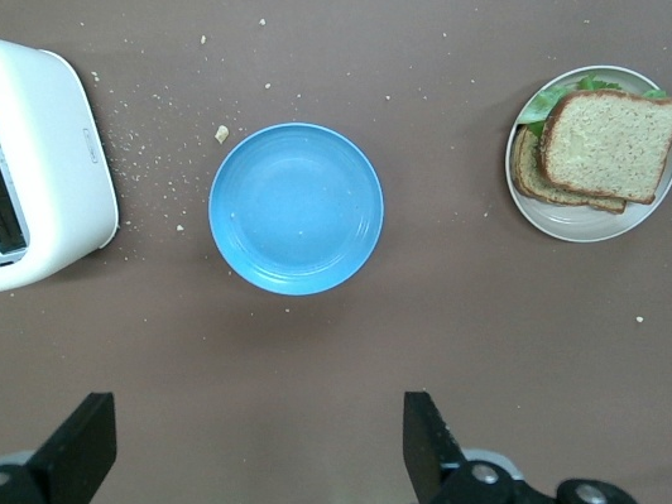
Query: From fingertips to the blue plate at <294, 196>, what's the distance in millimetres?
Result: 415 mm
